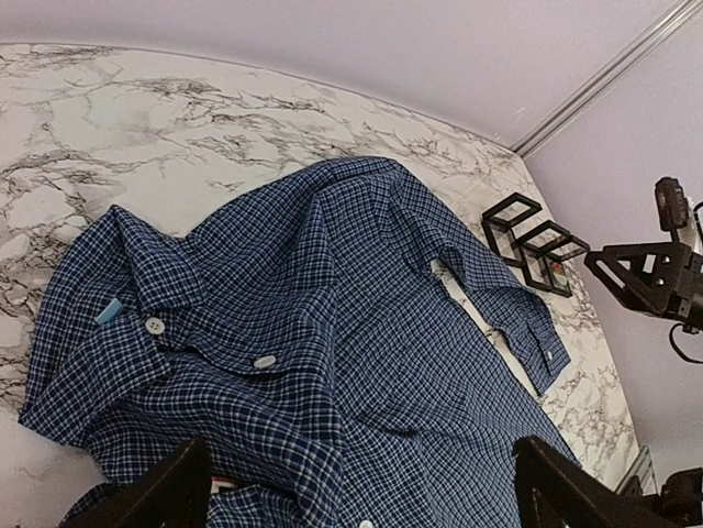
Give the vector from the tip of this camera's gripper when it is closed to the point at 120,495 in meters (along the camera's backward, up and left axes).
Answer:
(0.034, 0.005, 0.053)

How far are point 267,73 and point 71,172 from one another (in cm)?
29.2

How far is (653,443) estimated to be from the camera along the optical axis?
1.741ft

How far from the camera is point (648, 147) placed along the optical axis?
56.0 cm

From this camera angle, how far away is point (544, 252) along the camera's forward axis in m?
0.57

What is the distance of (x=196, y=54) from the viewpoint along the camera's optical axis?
0.40 m

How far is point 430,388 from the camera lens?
1.074ft

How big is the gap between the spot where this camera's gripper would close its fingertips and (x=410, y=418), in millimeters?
213

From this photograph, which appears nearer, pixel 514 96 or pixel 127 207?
pixel 127 207

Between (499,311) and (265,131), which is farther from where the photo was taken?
(499,311)

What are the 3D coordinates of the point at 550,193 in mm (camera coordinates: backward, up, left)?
(-762, 180, -441)

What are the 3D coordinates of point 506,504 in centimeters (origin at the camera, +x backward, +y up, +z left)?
(-29.8, -23.1, -14.7)

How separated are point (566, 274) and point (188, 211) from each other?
0.60 metres

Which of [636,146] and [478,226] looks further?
[636,146]

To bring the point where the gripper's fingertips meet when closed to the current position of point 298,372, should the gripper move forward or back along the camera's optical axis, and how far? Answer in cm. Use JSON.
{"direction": "forward", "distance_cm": 8.4}

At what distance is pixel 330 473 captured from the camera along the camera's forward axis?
0.13 m

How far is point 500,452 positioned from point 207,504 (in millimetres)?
323

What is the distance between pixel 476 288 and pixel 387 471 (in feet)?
0.82

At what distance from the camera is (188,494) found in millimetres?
79

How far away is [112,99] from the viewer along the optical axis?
0.30 m

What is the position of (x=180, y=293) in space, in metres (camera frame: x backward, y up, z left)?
(-0.218, -0.014, 0.114)

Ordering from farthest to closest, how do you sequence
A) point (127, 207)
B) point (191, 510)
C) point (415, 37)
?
1. point (415, 37)
2. point (127, 207)
3. point (191, 510)

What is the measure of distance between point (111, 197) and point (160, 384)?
0.18m

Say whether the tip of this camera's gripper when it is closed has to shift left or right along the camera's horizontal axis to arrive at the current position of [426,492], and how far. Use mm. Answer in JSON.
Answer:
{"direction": "right", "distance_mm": 53}

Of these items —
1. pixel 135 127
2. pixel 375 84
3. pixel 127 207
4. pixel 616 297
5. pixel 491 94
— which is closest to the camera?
pixel 127 207

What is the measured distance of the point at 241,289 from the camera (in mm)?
275

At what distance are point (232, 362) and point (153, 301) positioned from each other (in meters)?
0.06
